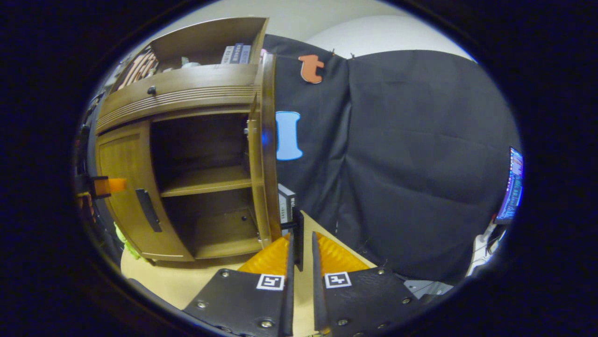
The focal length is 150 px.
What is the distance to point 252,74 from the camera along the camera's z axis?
29.5 cm

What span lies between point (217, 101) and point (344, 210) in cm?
96.3

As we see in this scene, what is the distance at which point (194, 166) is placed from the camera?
54.2 cm

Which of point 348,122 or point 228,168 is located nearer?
point 228,168

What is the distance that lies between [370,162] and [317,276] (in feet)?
2.738

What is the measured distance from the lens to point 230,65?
26.2cm

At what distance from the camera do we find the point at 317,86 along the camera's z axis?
83.0 cm

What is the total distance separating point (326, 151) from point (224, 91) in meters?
0.710

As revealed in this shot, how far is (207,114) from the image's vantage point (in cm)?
27.9

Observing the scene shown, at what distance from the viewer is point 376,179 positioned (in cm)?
76.2

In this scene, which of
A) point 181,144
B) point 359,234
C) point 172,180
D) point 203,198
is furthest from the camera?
point 359,234

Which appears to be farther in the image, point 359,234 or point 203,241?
point 359,234

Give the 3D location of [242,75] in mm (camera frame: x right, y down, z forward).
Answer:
(-142, -272, 284)

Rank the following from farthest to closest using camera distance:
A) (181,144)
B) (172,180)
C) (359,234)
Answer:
(359,234) > (181,144) > (172,180)

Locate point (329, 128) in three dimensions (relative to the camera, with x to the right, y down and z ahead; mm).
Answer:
(182, -298, 867)

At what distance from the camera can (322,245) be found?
114mm

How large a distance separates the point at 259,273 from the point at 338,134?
0.946 meters

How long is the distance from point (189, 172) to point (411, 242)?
1125 millimetres

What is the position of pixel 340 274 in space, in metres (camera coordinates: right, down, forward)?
(0.024, 0.068, 0.067)

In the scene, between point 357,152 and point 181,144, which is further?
point 357,152

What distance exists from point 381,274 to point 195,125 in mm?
734

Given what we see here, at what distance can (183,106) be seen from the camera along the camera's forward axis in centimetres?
23.0

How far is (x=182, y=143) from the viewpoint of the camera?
1.627 feet
